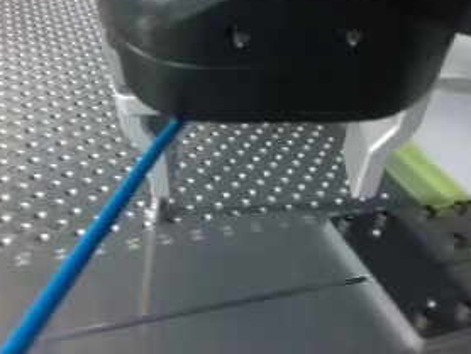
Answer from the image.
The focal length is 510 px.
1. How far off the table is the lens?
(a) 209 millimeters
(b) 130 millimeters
a
